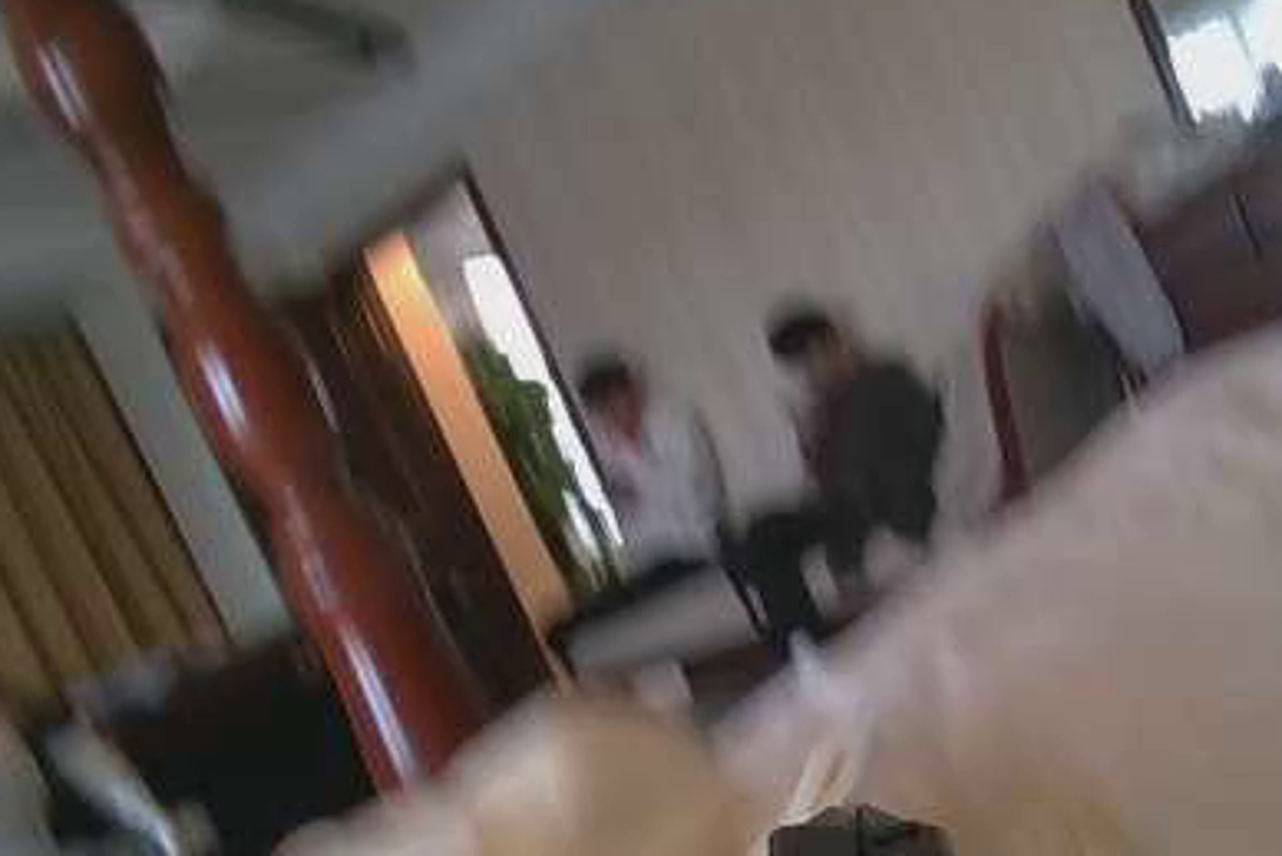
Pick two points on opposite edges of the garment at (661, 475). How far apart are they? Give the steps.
Actual size: about 51.7 cm
Edges: (645, 410), (683, 557)
Size in pixels = sqrt((683 - 645)^2 + (557 - 410)^2) = 152 px
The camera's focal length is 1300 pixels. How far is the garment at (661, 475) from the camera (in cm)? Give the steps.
Distance from the camera = focal length * actual size / size in pixels = 1300 * 51.7 / 152 = 442.2 cm
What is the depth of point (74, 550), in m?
4.911
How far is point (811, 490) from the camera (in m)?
3.820
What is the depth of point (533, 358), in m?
4.893
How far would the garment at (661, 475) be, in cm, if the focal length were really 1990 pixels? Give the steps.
Distance from the camera = focal length * actual size / size in pixels = 1990 * 51.7 / 152 = 676.9 cm
